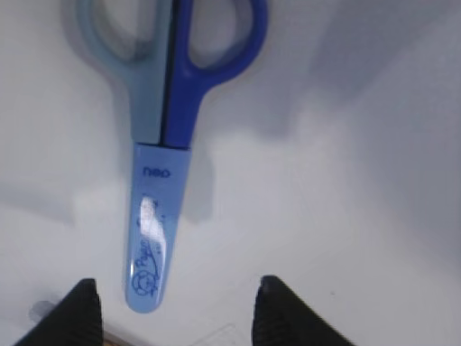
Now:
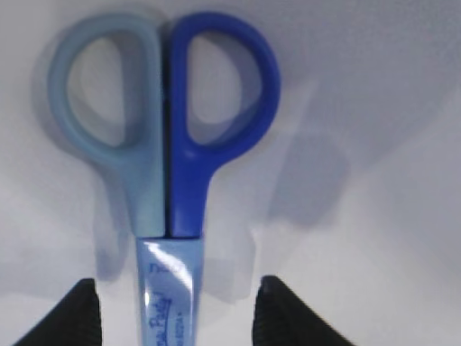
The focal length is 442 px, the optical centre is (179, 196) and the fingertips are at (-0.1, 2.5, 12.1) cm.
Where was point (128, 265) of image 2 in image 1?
[124, 166]
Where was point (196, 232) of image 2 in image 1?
[185, 144]
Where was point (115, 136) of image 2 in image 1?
[126, 51]
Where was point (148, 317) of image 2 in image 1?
[136, 216]
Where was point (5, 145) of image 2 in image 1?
[32, 45]
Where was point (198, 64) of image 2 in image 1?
out of view
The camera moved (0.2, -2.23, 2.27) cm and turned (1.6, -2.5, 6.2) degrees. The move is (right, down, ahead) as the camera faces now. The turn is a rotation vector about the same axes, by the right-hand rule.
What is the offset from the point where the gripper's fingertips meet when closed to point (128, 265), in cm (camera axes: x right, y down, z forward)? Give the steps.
Same point in image 1: (124, 166)
Lens distortion: small
Without the rotation = (124, 166) rotated by (-1.6, 2.5, -6.2) degrees = (141, 184)
Disparity in y = 184 - 265 = -81 px
Pixels from centre = 184 - 196 = -12 px
Depth = (focal length * move down - pixels from centre * move ahead) / disparity = (442 * (-2.23) - (-12) * 2.27) / (-81) = (-985.66 - (-27.24)) / (-81) = -958.42 / (-81) = 11.8 cm
Right of the camera = (x - centre x) * depth / focal length = (128 - 179) * 11.8 / 442 = -1.4 cm
Down from the camera = (y - centre y) * depth / focal length = (265 - 196) * 11.8 / 442 = 1.8 cm
Offset = (right, down, depth) - fingertips = (-1.4, 1.8, 11.8) - (-0.1, 2.5, 12.1) = (-1.3, -0.7, -0.3) cm
Would closing now pinch that exact spot? yes
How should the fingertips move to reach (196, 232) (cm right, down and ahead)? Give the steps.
Same point in image 1: (185, 144)
Lens distortion: small
Without the rotation = (185, 144) rotated by (-1.6, 2.5, -6.2) degrees = (199, 155)
Disparity in y = 155 - 232 = -77 px
Pixels from centre = 155 - 196 = -41 px
Depth = (focal length * move down - pixels from centre * move ahead) / disparity = (442 * (-2.23) - (-41) * 2.27) / (-77) = (-985.66 - (-93.07)) / (-77) = -892.59 / (-77) = 11.6 cm
Right of the camera = (x - centre x) * depth / focal length = (196 - 179) * 11.6 / 442 = 0.4 cm
Down from the camera = (y - centre y) * depth / focal length = (232 - 196) * 11.6 / 442 = 0.9 cm
Offset = (right, down, depth) - fingertips = (0.4, 0.9, 11.6) - (-0.1, 2.5, 12.1) = (0.5, -1.6, -0.5) cm
Would closing now pinch that exact spot? maybe
